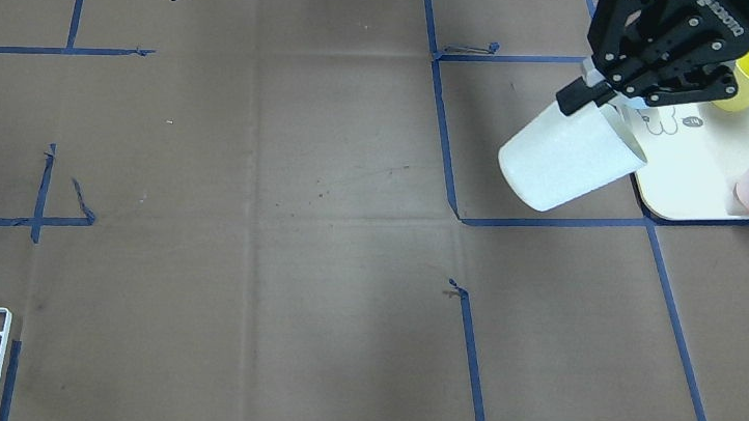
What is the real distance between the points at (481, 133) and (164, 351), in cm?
47.0
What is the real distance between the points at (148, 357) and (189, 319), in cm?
5.7
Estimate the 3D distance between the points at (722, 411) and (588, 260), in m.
0.20
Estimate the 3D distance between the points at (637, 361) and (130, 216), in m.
0.60
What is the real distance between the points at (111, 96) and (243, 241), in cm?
26.4
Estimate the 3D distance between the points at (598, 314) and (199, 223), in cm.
46.9
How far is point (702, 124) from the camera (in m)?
0.95
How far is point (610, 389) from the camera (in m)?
0.78
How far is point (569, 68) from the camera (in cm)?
98.5
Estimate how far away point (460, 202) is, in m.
0.88
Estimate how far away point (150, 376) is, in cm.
76.3
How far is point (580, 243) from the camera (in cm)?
86.1
